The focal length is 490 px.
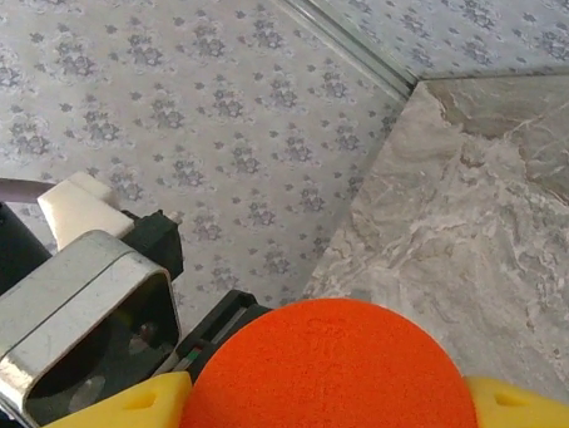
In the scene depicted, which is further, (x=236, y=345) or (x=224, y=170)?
(x=224, y=170)

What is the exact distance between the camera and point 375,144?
0.816m

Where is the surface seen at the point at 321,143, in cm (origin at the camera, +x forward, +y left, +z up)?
(78.3, -6.0, 11.2)

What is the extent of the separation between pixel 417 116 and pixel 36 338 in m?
0.668

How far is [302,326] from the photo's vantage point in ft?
0.272

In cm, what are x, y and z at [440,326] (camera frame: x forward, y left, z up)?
(49.4, -16.1, -11.7)

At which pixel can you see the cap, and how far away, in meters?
(325,419), 0.074 meters

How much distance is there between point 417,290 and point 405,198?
144 millimetres

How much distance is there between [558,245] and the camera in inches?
16.67

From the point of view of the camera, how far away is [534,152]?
493mm

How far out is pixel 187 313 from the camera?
0.763 meters

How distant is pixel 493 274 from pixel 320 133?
0.392m

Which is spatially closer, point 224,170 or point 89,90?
point 89,90

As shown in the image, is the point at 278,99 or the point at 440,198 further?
the point at 278,99

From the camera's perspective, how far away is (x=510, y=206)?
48.9cm

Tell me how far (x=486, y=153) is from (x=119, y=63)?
0.480 meters

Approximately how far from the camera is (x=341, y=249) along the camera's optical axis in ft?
2.346

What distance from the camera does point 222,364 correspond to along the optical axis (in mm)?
81
